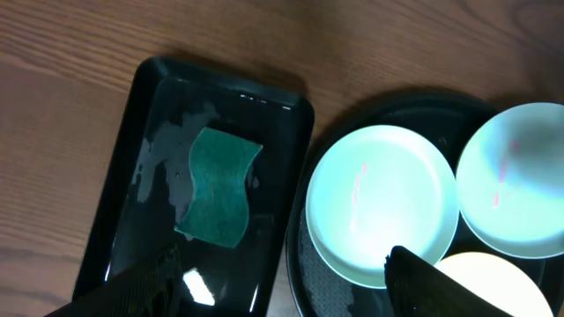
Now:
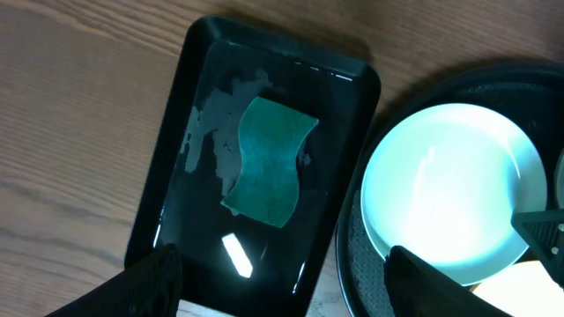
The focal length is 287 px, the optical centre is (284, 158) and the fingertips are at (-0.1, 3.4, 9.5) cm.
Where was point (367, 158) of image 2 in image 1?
[309, 178]
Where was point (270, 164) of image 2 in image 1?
[220, 189]
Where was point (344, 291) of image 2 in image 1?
[298, 306]
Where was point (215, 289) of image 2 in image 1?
out of view
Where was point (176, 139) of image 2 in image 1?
[128, 171]
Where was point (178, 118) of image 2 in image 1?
[129, 150]
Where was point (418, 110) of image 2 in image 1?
[349, 132]
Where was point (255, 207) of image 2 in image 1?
[208, 230]
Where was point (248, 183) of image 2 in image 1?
[200, 208]
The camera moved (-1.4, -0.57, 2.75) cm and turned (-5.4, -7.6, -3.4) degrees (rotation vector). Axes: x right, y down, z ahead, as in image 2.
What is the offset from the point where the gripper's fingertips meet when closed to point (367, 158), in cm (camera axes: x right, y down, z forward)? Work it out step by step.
In image 1: (309, 178)
Lens distortion: small
Corrected for the turn = (309, 178) rotated by (5.4, 7.6, 3.4) degrees = (347, 154)
Disparity in x = 347 - 367 = -20 px
Pixels from centre = 347 - 284 = 63 px
Depth = (focal length × move right - pixels from centre × move ahead) / disparity = (287 × (-1.4) - 63 × 2.75) / (-20) = (-401.8 - 173.25) / (-20) = -575.05 / (-20) = 28.8 cm
Right of the camera = (x - centre x) × depth / focal length = (367 - 284) × 28.8 / 287 = 8.3 cm
Down from the camera = (y - centre y) × depth / focal length = (158 - 158) × 28.8 / 287 = 0.0 cm
From the fingertips = (right, down, depth) - fingertips = (8.3, 0.0, 28.8) - (-0.1, 3.4, 9.5) = (8.4, -3.4, 19.3) cm
Would the fingertips close on that exact spot? no
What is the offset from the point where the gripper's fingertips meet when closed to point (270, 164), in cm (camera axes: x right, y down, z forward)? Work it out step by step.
In image 1: (220, 189)
Lens distortion: small
Corrected for the turn = (220, 189) rotated by (5.4, 7.6, 3.4) degrees = (258, 159)
Disparity in x = 258 - 270 = -12 px
Pixels from centre = 258 - 284 = -26 px
Depth = (focal length × move right - pixels from centre × move ahead) / disparity = (287 × (-1.4) - (-26) × 2.75) / (-12) = (-401.8 - (-71.5)) / (-12) = -330.3 / (-12) = 27.5 cm
Right of the camera = (x - centre x) × depth / focal length = (270 - 284) × 27.5 / 287 = -1.3 cm
Down from the camera = (y - centre y) × depth / focal length = (164 - 158) × 27.5 / 287 = 0.6 cm
From the fingertips = (right, down, depth) - fingertips = (-1.3, 0.6, 27.5) - (-0.1, 3.4, 9.5) = (-1.2, -2.8, 18.0) cm
Would the fingertips close on that exact spot? no
